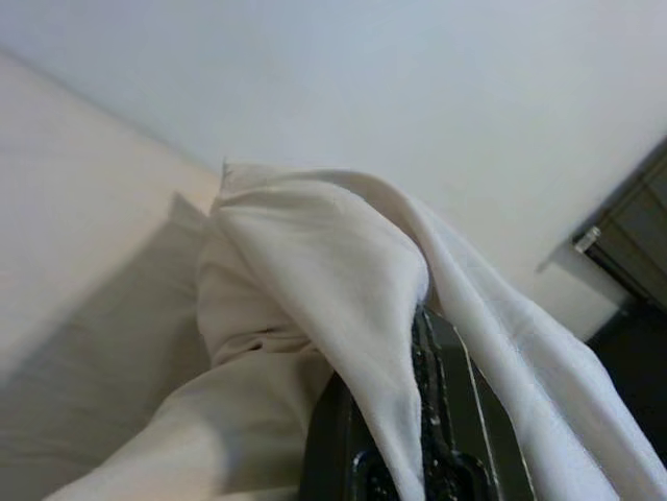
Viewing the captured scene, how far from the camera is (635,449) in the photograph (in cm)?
8.9

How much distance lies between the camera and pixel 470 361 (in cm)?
8.1

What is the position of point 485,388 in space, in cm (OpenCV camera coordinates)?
(2.6, 2.4, 7.5)

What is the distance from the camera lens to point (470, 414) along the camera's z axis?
0.230 ft

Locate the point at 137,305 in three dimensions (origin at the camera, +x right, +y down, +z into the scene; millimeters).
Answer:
(-178, 47, 377)

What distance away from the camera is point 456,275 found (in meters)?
0.116

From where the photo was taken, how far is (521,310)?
11.5 cm

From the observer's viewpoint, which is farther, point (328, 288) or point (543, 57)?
point (543, 57)

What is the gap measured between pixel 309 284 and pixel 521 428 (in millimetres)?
54

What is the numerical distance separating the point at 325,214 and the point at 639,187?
4.218ft

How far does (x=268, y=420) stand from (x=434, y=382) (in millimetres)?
36

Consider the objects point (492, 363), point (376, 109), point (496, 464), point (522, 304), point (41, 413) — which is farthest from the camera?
point (376, 109)

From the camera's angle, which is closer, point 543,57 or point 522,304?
point 522,304

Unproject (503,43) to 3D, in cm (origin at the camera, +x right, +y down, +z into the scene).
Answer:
(32.5, -40.9, 82.8)

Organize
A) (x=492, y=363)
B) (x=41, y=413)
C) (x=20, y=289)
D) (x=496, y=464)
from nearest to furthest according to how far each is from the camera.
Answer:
(x=496, y=464) < (x=492, y=363) < (x=41, y=413) < (x=20, y=289)

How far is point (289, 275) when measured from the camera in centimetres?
11.3

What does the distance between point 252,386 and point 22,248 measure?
34.8cm

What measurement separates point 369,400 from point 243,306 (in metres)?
0.068

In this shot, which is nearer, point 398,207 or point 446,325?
point 446,325

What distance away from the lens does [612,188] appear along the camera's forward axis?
112.8 cm

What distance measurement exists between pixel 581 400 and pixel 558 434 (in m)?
0.015

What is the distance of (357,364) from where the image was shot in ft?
0.244

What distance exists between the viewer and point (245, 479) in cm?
8.1
